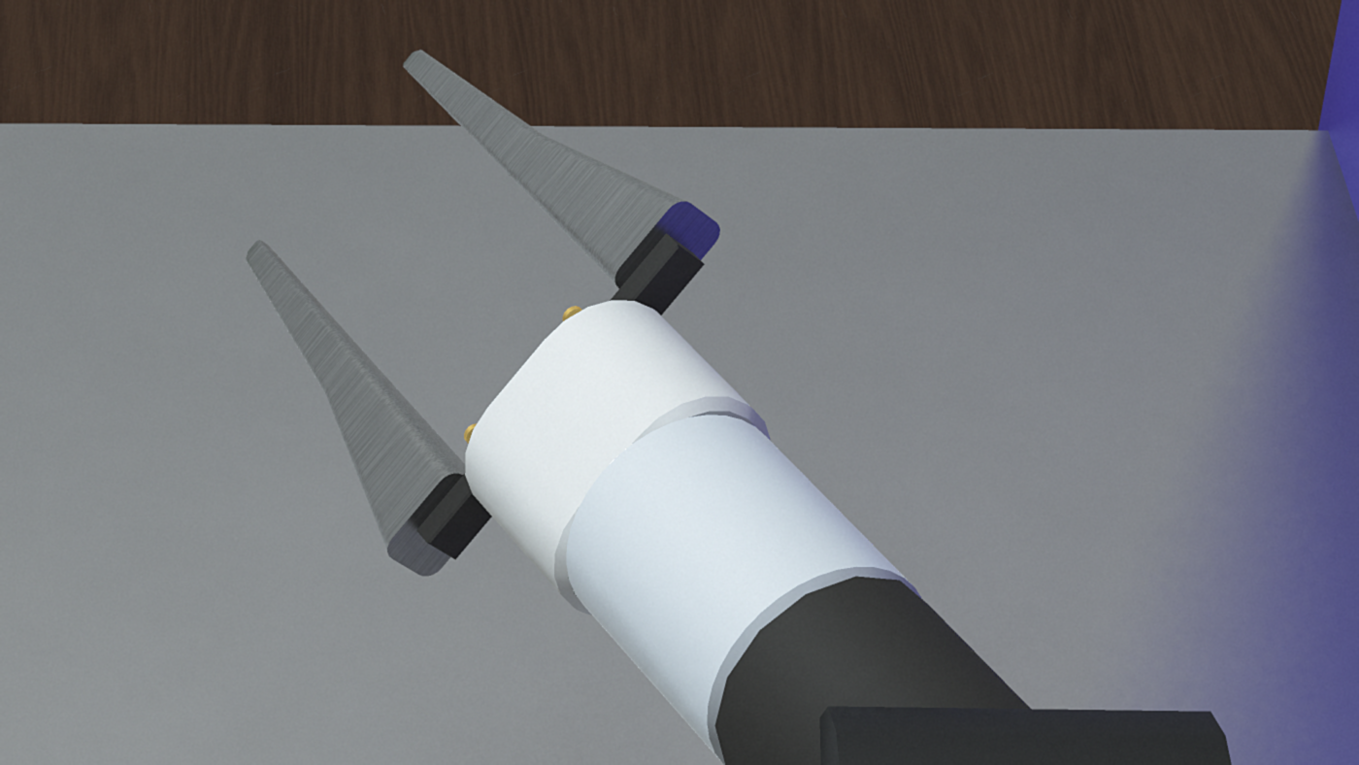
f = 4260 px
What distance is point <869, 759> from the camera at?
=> ~2.6 feet.
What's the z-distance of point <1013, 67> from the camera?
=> ~10.1 feet.
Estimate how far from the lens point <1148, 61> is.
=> ~10.2 feet.
